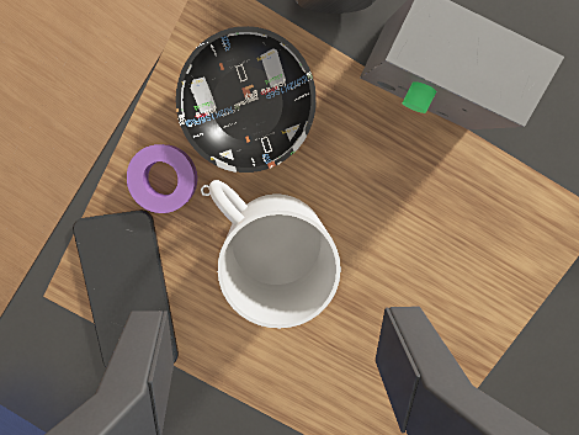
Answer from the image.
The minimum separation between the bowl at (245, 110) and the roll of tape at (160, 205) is 1.5 cm.
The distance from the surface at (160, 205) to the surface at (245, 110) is 11.5 cm.
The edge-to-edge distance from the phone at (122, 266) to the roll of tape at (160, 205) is 0.6 cm.
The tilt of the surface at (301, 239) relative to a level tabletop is 0 deg.
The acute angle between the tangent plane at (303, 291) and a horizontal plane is 90 deg.
